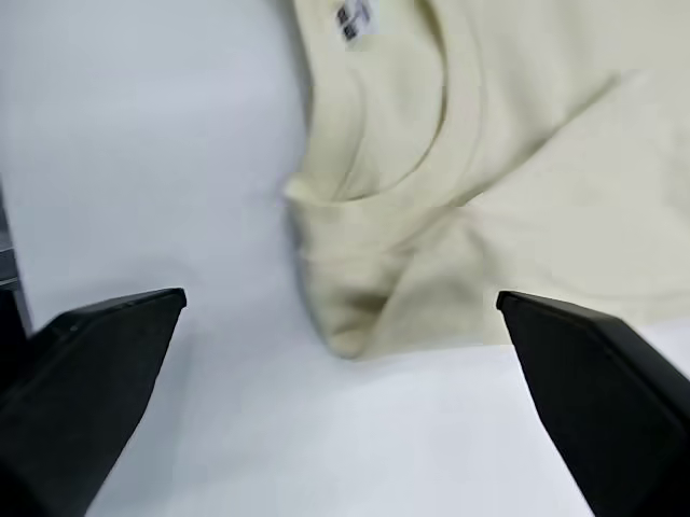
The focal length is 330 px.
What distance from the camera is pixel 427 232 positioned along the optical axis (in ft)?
0.410

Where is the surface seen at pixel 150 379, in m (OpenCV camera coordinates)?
(-0.048, 0.026, 0.082)

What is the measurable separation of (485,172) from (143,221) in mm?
131

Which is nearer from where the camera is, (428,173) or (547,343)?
(547,343)

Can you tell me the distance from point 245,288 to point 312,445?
5.9 centimetres

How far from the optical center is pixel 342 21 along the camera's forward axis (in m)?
0.127

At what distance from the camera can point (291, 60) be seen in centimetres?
12.4

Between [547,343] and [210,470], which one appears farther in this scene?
[210,470]

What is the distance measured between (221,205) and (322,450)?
9.3cm

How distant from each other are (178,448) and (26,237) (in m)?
0.082

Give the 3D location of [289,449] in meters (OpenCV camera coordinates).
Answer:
(-0.019, 0.059, 0.112)

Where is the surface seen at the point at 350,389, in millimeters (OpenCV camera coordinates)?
(2, 41, 119)

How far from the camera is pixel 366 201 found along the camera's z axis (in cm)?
11.7

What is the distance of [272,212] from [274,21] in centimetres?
7.4

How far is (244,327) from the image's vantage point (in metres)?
0.113

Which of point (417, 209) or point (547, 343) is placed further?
point (417, 209)

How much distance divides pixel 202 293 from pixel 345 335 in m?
0.052

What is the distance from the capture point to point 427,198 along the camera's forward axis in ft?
0.412

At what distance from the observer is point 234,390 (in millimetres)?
110

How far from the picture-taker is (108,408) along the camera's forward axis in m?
0.067

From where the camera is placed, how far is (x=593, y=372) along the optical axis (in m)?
0.062
